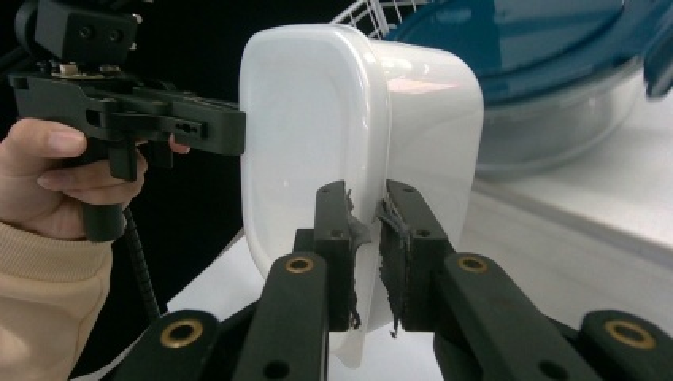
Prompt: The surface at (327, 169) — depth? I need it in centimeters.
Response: Around 14 centimeters.

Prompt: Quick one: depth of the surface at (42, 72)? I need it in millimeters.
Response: Around 199 millimeters.

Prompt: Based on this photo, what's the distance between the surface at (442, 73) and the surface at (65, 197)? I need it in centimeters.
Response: Around 27 centimeters.

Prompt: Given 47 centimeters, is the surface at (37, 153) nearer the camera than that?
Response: Yes.

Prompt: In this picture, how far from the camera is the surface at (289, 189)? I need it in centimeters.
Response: Around 18 centimeters.

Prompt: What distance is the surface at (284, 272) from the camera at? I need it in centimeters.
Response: Around 7 centimeters.

